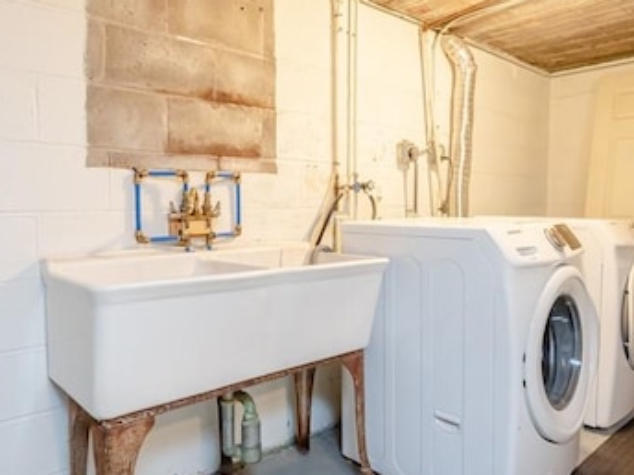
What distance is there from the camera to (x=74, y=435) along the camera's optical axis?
1.59m

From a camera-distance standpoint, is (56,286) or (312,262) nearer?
(56,286)

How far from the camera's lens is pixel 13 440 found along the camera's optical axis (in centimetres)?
159

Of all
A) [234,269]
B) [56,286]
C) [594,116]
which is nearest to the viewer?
[56,286]

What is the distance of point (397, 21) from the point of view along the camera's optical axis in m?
2.70

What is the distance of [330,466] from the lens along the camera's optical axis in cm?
219

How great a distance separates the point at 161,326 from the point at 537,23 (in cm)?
275

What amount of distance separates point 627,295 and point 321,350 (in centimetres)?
161

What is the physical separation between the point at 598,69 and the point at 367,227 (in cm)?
276

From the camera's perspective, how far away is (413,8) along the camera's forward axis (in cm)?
262

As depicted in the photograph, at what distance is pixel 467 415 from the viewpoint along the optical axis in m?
1.73

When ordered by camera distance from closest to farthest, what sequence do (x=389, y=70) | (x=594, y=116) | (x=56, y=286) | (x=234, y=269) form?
(x=56, y=286) → (x=234, y=269) → (x=389, y=70) → (x=594, y=116)

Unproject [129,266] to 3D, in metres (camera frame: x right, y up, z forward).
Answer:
(-0.65, -0.09, 1.69)

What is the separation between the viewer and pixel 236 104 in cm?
203

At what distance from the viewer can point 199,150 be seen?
1929mm

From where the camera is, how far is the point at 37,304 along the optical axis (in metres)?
1.59

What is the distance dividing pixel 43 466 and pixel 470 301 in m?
1.53

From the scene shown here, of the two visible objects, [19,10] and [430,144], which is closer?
[19,10]

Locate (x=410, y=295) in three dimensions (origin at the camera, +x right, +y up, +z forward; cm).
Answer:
(35, -22, 188)

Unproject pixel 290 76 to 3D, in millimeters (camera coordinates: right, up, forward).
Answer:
(-124, 748, 2216)

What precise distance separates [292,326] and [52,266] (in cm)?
78

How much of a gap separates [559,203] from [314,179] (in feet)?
8.19
